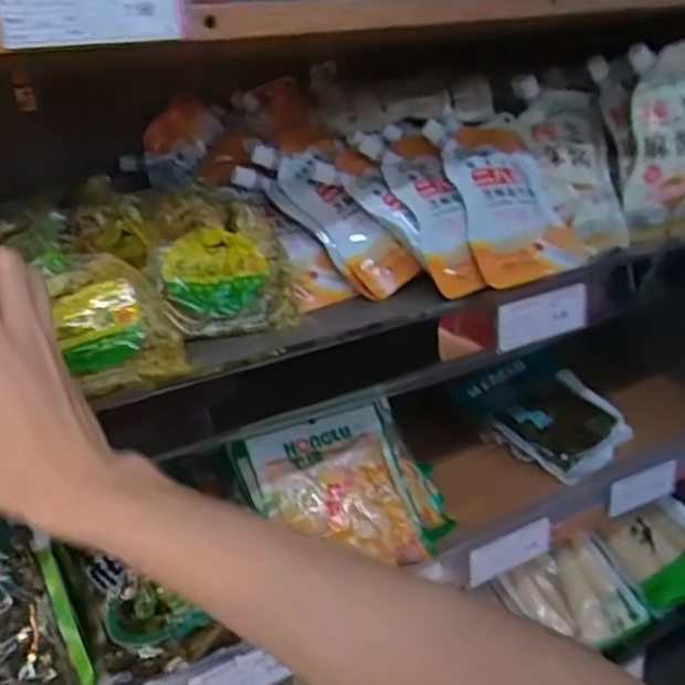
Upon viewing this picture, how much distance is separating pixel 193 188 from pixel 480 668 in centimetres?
43.7

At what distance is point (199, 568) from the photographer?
308mm

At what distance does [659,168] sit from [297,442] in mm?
477

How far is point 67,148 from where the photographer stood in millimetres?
705

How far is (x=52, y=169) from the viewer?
709 millimetres

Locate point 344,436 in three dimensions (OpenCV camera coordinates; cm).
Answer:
(0.2, 8.9, 62.5)

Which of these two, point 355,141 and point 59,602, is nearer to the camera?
point 59,602

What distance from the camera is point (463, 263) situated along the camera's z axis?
58.1 centimetres

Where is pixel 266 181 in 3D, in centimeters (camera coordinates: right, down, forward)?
(-7.3, -15.4, 63.6)

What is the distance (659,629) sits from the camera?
763 millimetres

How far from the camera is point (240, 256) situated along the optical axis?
554mm

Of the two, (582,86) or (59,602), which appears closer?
(59,602)

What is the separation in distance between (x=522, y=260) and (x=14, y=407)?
0.412 meters

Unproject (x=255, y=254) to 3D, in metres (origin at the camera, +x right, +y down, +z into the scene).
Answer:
(-0.073, -0.074, 0.556)

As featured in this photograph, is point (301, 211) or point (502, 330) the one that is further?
point (301, 211)

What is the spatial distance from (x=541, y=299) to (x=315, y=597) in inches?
13.74

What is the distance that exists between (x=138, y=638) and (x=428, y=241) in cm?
40.7

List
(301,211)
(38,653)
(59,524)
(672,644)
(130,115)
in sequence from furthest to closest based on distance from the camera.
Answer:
1. (672,644)
2. (130,115)
3. (301,211)
4. (38,653)
5. (59,524)

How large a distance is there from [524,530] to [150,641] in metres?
0.343

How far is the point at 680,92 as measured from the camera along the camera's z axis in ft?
2.281

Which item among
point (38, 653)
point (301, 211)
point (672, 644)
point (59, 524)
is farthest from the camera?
point (672, 644)

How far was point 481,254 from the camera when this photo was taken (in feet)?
1.882

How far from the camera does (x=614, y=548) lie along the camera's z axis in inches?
33.92
